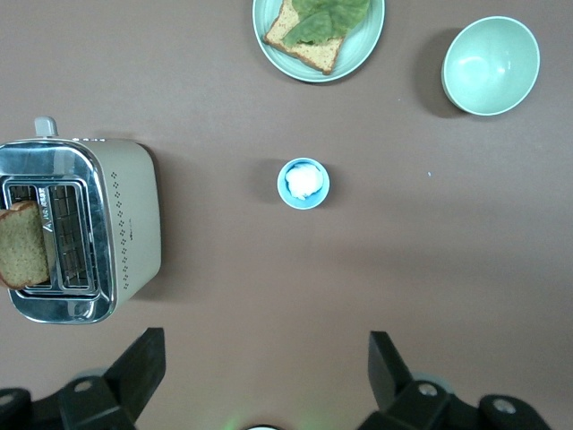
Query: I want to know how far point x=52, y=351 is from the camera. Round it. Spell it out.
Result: twenty-seven inches
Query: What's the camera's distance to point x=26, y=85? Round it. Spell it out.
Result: twenty-three inches
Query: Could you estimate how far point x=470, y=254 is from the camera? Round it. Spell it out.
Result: twenty-four inches
